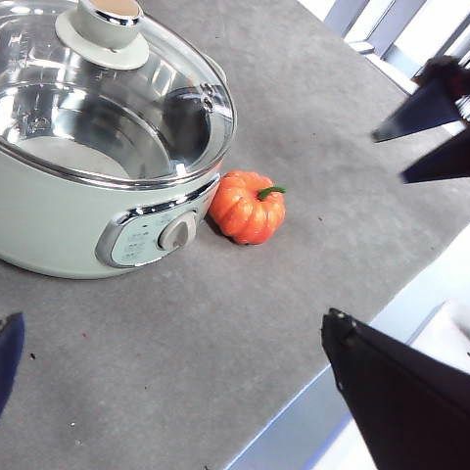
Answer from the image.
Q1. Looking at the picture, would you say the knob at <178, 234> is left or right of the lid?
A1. right

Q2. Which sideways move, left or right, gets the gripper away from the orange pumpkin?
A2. left

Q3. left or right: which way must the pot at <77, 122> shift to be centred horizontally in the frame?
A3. right

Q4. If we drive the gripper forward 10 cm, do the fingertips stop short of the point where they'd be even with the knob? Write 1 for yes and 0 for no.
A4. 1

